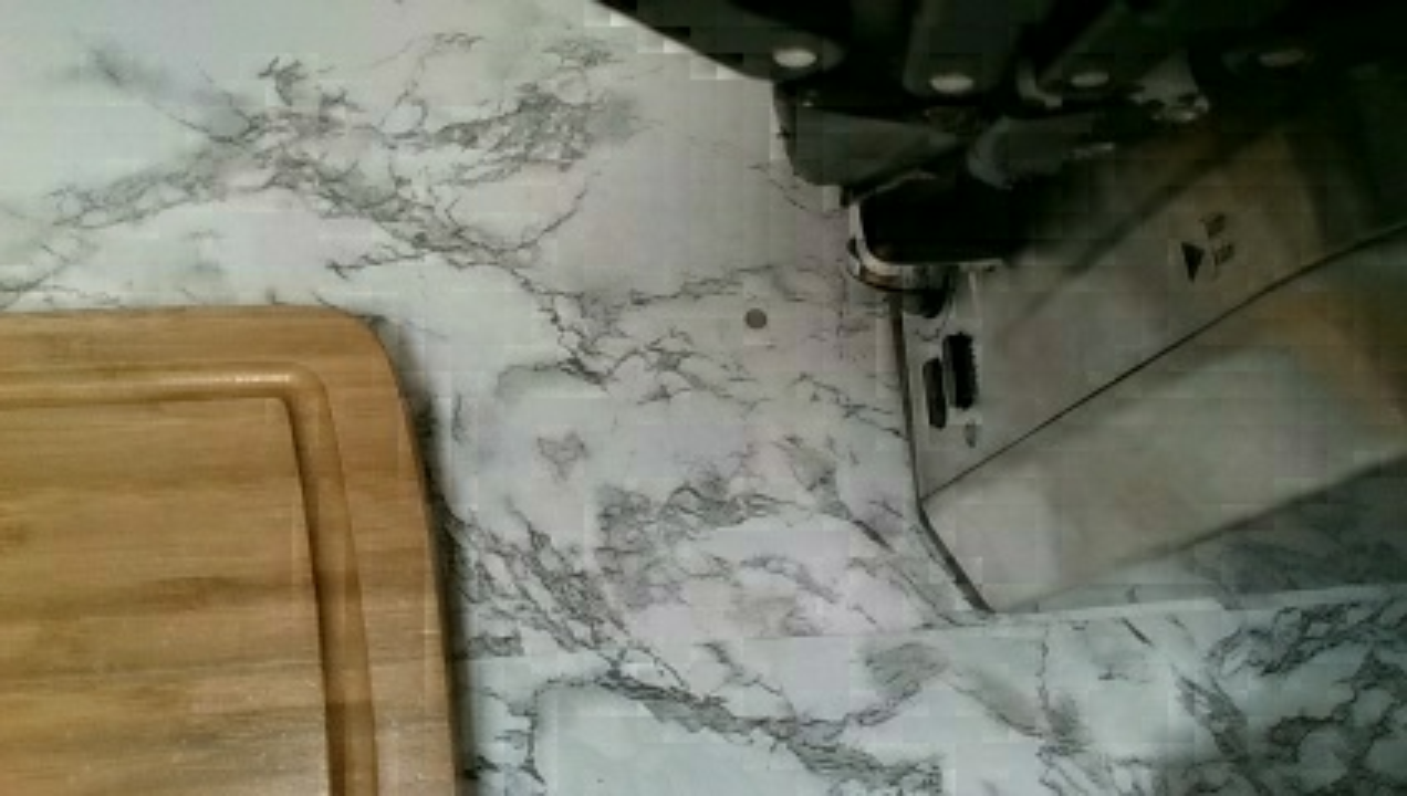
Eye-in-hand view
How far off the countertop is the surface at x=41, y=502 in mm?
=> 20 millimeters.
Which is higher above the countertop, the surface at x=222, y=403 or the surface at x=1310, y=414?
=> The surface at x=1310, y=414.
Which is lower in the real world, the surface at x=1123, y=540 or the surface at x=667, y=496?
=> The surface at x=667, y=496.
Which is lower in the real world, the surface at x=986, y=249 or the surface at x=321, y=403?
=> The surface at x=321, y=403.
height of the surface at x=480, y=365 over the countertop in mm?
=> 0 millimeters.
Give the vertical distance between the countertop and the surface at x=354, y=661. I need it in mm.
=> 20 millimeters.
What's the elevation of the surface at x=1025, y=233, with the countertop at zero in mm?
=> 101 millimeters.
